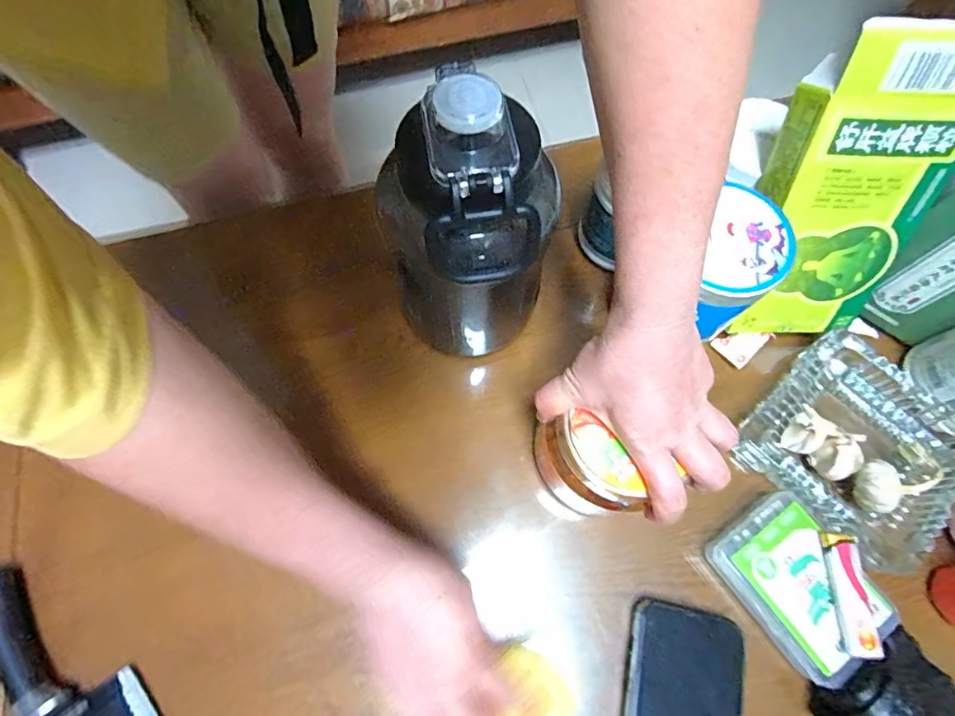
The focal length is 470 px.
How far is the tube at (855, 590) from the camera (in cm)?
34.2
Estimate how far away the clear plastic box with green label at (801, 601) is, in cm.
36.5
